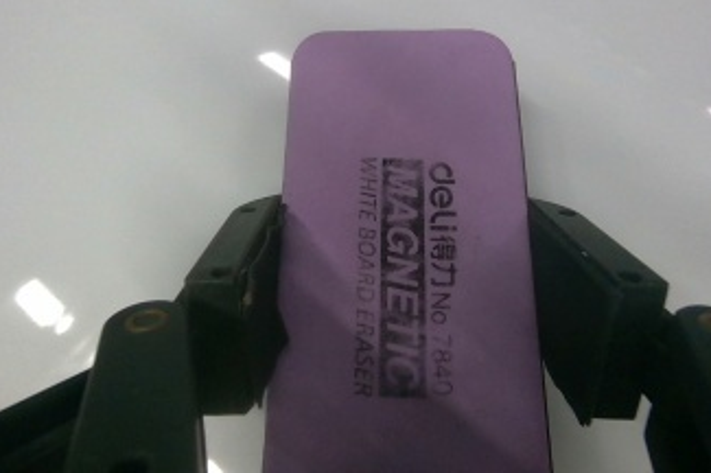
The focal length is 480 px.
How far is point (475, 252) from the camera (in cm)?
8.3
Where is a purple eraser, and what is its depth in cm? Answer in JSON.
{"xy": [408, 393], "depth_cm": 7.7}
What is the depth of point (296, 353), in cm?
8.0
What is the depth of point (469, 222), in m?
0.084
